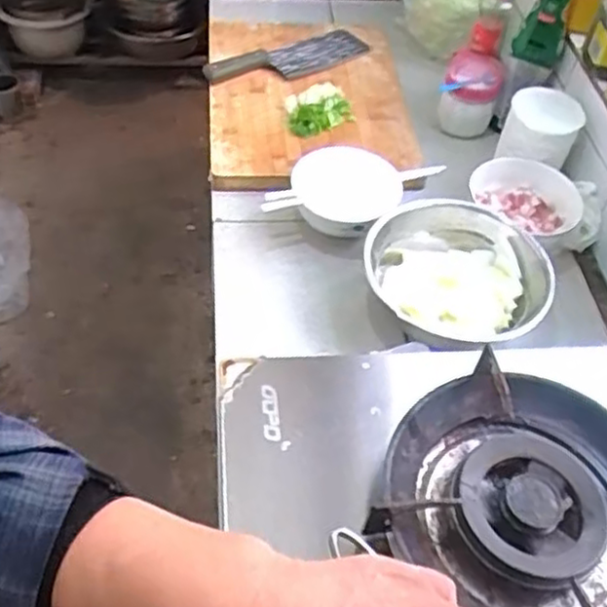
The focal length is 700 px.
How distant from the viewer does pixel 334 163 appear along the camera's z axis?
0.865 metres

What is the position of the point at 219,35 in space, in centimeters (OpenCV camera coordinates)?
(-12.6, -40.2, 105.2)

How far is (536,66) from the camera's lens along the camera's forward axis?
94.3cm

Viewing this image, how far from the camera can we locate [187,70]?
6.740ft

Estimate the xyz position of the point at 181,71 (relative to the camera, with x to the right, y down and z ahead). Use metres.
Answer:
(-0.357, -0.680, 2.053)

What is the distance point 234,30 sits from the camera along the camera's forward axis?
3.431 feet

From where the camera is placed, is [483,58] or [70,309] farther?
[70,309]

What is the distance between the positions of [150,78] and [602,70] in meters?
1.549

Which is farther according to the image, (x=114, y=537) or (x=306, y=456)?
(x=306, y=456)

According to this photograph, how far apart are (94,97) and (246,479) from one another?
184.1 cm

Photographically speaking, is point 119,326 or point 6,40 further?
point 6,40

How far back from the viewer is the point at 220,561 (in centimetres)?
30.6

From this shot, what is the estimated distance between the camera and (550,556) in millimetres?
537

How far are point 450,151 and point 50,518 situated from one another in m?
0.850

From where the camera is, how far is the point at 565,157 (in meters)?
0.924

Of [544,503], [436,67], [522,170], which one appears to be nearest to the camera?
[544,503]

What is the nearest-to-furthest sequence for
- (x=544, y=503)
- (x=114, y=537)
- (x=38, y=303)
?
(x=114, y=537), (x=544, y=503), (x=38, y=303)

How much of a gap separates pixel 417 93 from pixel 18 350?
1.143 metres

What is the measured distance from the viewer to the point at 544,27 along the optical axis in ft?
3.042

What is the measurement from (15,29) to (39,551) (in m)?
2.083

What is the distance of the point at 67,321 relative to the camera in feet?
5.489

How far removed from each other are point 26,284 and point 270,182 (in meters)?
0.971

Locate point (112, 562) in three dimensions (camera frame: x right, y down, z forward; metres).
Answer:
(-0.082, 0.112, 0.302)
